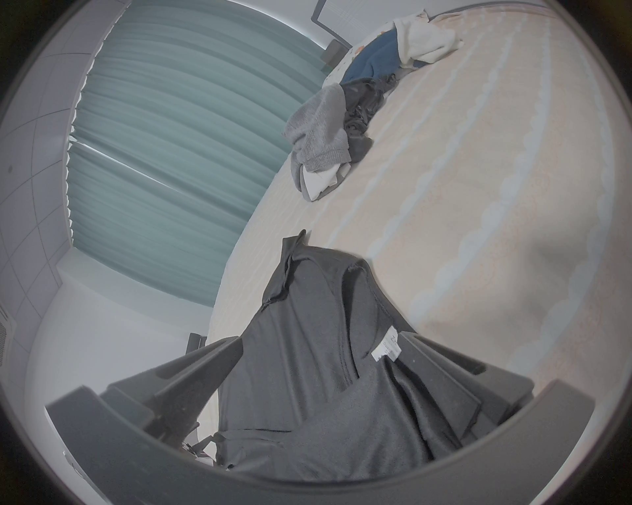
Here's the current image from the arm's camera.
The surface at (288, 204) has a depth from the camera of 506 mm.
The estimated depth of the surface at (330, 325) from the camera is 175 mm.
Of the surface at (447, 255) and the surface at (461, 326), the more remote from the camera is the surface at (447, 255).
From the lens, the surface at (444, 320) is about 95 mm away.
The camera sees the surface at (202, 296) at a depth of 2181 mm.
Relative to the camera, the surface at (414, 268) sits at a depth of 130 mm.
